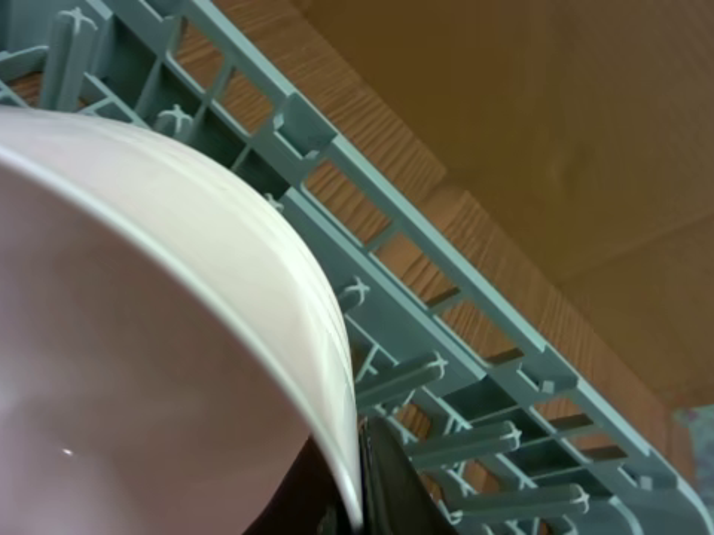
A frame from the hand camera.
Which of the surface at 180,421 or the surface at 274,143 is the shorter distance from the camera? Answer in a sentence.
Answer:
In this photo, of the surface at 180,421 and the surface at 274,143, the one closer to the camera is the surface at 180,421.
Which object, the pink bowl at 75,342 or the surface at 613,327, has more distance to the camera? Answer in a sentence.
Answer:
Measured from the camera, the farther of the pink bowl at 75,342 and the surface at 613,327 is the surface at 613,327.
I need to know which is nearer the camera, the surface at 162,318 or the surface at 600,75. Answer in a sentence.
Answer:
Comparing the surface at 162,318 with the surface at 600,75, the nearer to the camera is the surface at 162,318.
Estimate how far from the lens the surface at 89,272 is. Round it. Tell me briefly.
Answer:
The depth of the surface at 89,272 is 0.12 metres.
Camera-to-surface at 518,156 range? Round it. Answer in a sentence.
Answer:
In this image, the depth of the surface at 518,156 is roughly 0.44 metres.
dist the surface at 274,143 to the pink bowl at 75,342? Round it. Answer in a sentence.
Answer:
A straight line from the surface at 274,143 to the pink bowl at 75,342 would be 0.15 metres long.
